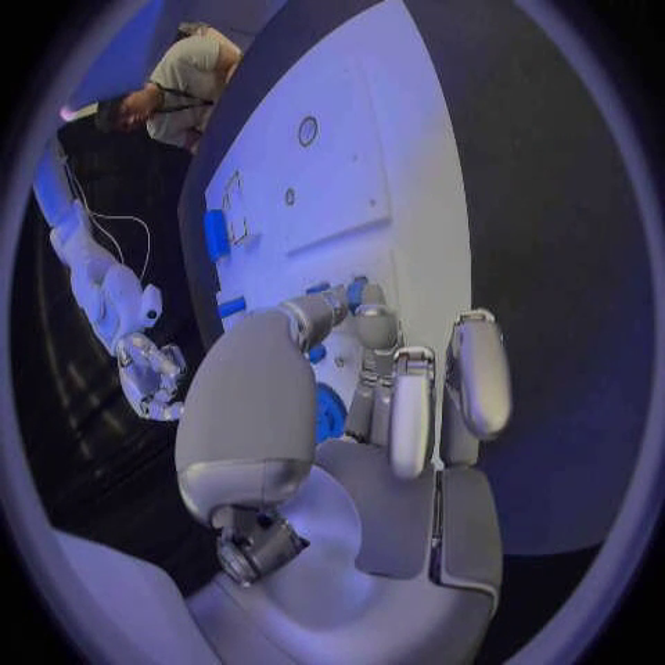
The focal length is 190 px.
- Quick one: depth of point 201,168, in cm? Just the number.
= 28.0
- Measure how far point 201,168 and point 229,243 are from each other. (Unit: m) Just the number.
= 0.213
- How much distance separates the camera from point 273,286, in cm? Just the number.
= 20.3
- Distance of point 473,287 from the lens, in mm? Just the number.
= 97
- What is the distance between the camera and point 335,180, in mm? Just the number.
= 125
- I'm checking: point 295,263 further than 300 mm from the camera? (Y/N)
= N
